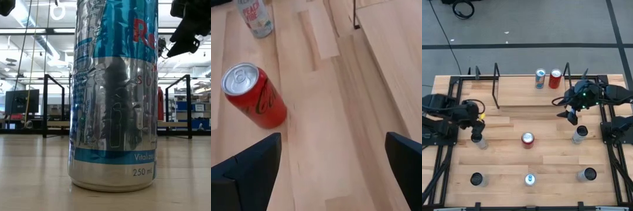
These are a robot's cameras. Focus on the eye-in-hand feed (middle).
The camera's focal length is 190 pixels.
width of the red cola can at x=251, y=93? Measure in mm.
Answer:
59 millimetres wide.
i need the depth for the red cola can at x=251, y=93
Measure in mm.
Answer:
253 millimetres, roughly.
